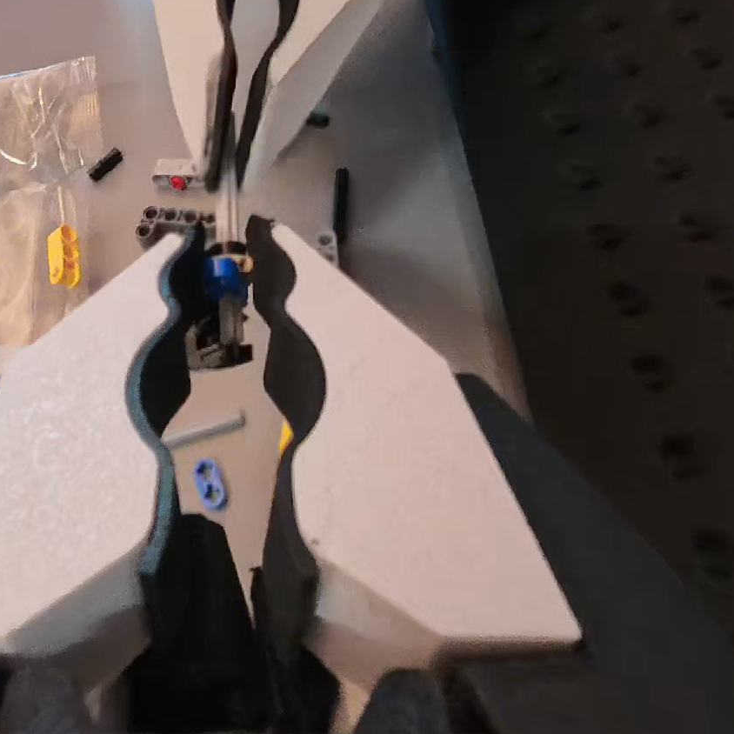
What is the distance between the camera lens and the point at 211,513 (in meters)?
0.206

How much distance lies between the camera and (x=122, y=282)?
0.353ft

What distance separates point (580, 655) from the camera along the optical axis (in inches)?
2.73

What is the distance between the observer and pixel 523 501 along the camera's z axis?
8.2cm

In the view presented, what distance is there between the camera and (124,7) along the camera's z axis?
31.0cm

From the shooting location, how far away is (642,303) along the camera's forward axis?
0.667 feet

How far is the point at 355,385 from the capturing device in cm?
9.4

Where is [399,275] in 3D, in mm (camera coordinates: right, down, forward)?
(8, -31, 237)

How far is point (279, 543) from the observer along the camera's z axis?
7.6cm

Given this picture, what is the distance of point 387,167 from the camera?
256mm
